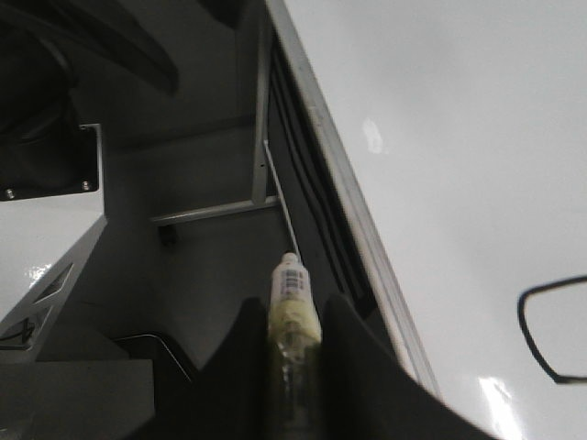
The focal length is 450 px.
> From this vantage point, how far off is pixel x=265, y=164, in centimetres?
About 101.9 cm.
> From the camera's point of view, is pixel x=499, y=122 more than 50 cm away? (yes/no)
No.
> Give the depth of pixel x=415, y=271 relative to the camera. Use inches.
Pixel x=415, y=271 sits about 13.0 in away.
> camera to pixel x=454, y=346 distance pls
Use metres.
Depth: 0.306 m.
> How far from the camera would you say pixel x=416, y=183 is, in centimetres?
Its depth is about 35.0 cm.
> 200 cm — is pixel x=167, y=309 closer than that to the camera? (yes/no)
Yes.
